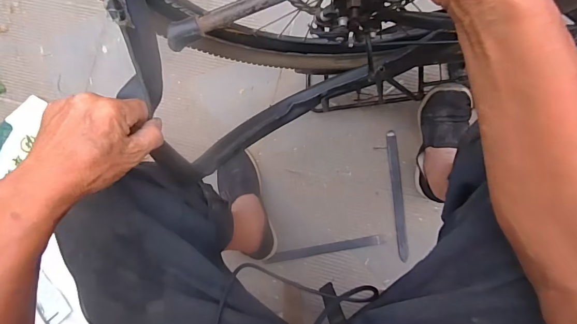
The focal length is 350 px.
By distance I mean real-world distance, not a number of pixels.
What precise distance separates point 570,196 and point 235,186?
656mm

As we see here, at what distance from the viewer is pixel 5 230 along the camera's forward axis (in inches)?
10.12

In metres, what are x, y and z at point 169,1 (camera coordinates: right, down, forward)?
(-0.170, -0.230, 0.503)

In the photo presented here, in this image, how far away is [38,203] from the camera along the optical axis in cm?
26.6

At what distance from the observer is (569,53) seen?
0.207m

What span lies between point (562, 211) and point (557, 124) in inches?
2.33

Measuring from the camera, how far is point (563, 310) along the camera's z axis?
249 mm

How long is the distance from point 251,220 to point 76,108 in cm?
49.4

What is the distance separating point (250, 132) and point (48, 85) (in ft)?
2.242

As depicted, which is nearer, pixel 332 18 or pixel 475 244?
pixel 475 244

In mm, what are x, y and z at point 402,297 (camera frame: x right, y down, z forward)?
(132, 157, 408)

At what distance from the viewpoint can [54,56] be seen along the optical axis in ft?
3.149

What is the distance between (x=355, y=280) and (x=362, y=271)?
2.6 centimetres

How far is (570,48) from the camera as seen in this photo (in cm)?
20.6

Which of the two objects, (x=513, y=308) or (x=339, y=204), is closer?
(x=513, y=308)

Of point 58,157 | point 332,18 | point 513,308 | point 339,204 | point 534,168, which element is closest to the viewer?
point 534,168

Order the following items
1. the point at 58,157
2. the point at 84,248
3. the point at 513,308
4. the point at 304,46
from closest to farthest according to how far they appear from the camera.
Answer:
the point at 58,157 < the point at 513,308 < the point at 84,248 < the point at 304,46

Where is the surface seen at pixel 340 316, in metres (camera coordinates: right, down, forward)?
(0.073, 0.218, 0.494)

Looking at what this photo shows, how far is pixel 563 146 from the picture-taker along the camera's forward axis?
221mm

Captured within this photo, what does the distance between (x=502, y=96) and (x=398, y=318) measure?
0.281 metres

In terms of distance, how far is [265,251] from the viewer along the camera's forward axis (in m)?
0.754

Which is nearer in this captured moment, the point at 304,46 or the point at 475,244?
the point at 475,244

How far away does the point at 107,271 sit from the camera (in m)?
0.370
